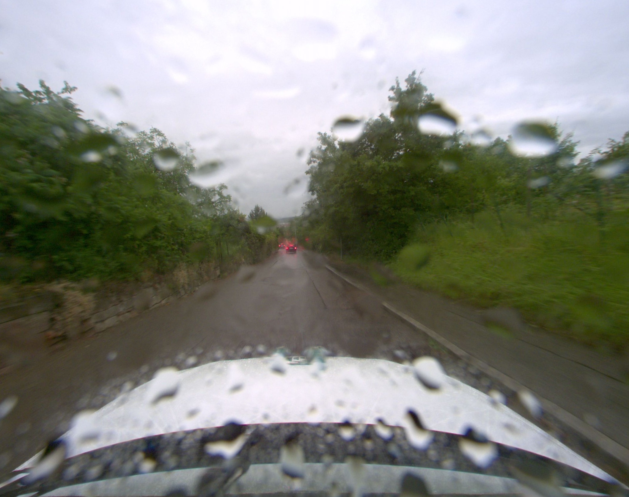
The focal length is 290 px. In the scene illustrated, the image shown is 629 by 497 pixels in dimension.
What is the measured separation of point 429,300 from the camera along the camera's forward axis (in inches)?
265

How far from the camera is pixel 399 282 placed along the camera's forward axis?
31.5 ft

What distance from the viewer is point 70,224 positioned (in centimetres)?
427

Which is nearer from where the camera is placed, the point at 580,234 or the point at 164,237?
the point at 580,234

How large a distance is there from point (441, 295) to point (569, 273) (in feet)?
9.10

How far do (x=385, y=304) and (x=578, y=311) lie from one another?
326 centimetres

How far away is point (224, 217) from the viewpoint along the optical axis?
2045 centimetres

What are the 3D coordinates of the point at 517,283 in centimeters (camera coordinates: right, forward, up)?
(316, 475, -55)

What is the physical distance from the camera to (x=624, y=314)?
11.6 ft

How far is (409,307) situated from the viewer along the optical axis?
625 cm

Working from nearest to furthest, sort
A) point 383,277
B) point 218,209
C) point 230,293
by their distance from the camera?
point 230,293 < point 383,277 < point 218,209

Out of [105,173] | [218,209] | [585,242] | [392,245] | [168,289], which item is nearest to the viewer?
[585,242]

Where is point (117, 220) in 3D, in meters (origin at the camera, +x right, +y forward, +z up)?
(-3.91, 5.47, 0.54)

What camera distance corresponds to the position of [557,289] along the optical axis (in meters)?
4.43

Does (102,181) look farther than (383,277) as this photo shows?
No

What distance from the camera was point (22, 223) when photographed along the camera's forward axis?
376 centimetres

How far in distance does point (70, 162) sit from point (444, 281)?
7.86 meters

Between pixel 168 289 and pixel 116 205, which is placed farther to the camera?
pixel 168 289

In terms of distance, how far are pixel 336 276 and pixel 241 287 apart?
484 centimetres

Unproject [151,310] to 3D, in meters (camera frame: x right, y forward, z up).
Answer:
(-3.61, 6.16, -1.35)

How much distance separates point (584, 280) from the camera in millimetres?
4263

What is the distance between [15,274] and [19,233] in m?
0.55

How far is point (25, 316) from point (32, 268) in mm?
764
